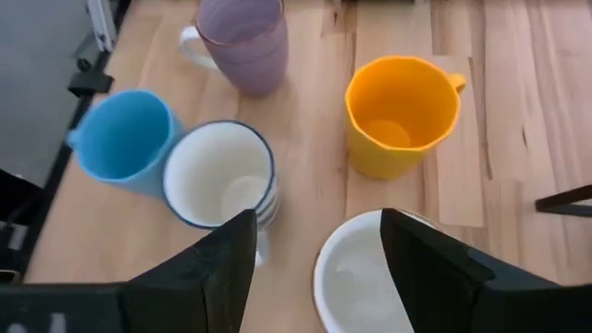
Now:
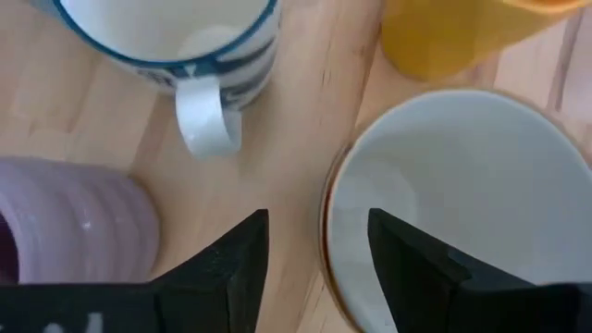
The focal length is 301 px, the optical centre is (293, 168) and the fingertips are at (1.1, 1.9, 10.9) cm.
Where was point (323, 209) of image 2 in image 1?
[311, 275]
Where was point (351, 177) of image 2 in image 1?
[348, 259]
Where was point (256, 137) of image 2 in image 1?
[280, 242]
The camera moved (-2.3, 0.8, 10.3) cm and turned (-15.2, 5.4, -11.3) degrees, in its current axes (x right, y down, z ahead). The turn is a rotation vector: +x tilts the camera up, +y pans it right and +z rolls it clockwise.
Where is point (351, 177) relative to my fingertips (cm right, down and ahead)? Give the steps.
Same point in image 1: (348, 259)
Lens distortion: small
With the camera's turn undone = (348, 259) rotated by (15.2, -5.4, 11.3) degrees = (307, 182)
Parallax in x = 307 − 351 = -44 px
Pixels from centre = 307 − 293 = 14 px
Depth = (focal length × move right − pixels from centre × move ahead) / parallax = (301 × (-2.3) − 14 × 10.3) / (-44) = (-692.3 − 144.2) / (-44) = -836.5 / (-44) = 19.0 cm
Right of the camera = (x − centre x) × depth / focal length = (351 − 293) × 19.0 / 301 = 3.7 cm
Down from the camera = (y − centre y) × depth / focal length = (177 − 168) × 19.0 / 301 = 0.6 cm
From the fingertips = (right, down, depth) − fingertips = (3.7, 0.6, 19.0) − (1.1, 1.9, 10.9) = (2.6, -1.3, 8.1) cm
Between the fingers? no
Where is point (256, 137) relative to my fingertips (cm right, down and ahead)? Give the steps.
Same point in image 1: (280, 242)
Lens distortion: small
With the camera's turn undone = (280, 242) rotated by (15.2, -5.4, 11.3) degrees = (246, 155)
Parallax in y = 155 − 137 = 18 px
Pixels from centre = 155 − 168 = -13 px
Depth = (focal length × move down − pixels from centre × move ahead) / parallax = (301 × 0.8 − (-13) × 10.3) / 18 = (240.8 − (-133.9)) / 18 = 374.7 / 18 = 20.8 cm
Right of the camera = (x − centre x) × depth / focal length = (256 − 293) × 20.8 / 301 = -2.6 cm
Down from the camera = (y − centre y) × depth / focal length = (137 − 168) × 20.8 / 301 = -2.1 cm
From the fingertips = (right, down, depth) − fingertips = (-2.6, -2.1, 20.8) − (1.1, 1.9, 10.9) = (-3.7, -4.0, 9.9) cm
Between the fingers? no
